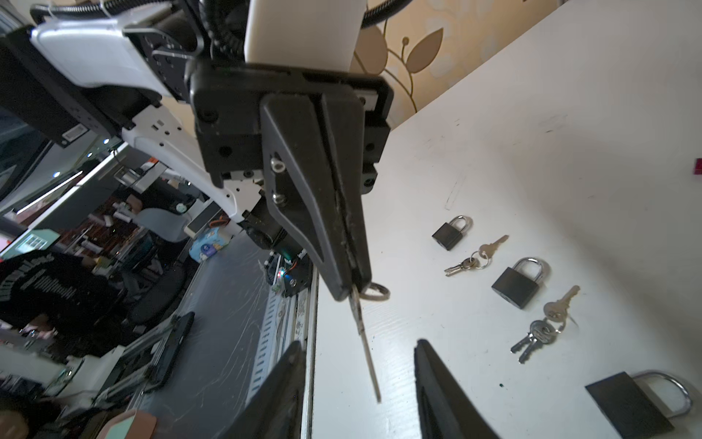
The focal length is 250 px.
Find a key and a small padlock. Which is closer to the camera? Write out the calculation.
Key: pixel (469, 262), depth ≈ 29.9 cm
Small padlock: pixel (447, 235), depth ≈ 33.6 cm
Compare the depths: 29.9 < 33.6
Closer: key
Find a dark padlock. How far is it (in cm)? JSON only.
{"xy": [637, 419], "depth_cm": 15.9}
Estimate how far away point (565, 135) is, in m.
0.334
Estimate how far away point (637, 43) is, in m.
0.357
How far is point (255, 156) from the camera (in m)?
0.136
